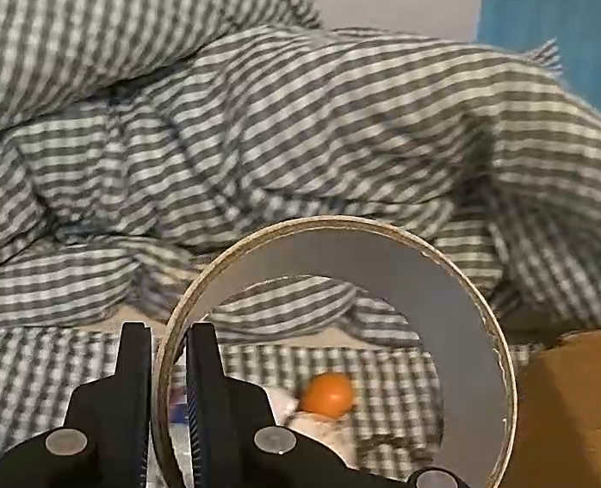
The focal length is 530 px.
Operator: Judging from the image, how far is the spot at pixel (308, 257) from the spot at pixel (306, 55), in millimeters? Number only.
Robot: 380
Operator: Find the depth of the spot at pixel (136, 174). Answer in millimeters. Number only.
Robot: 523
Operator: What's the distance between the spot at pixel (579, 21) and the spot at pixel (136, 174), in millimeters? Number only.
Robot: 1564
Operator: How far back is the spot at pixel (579, 21) relative to the spot at pixel (269, 328), as seen by the camera, in millimeters? Number only.
Robot: 872
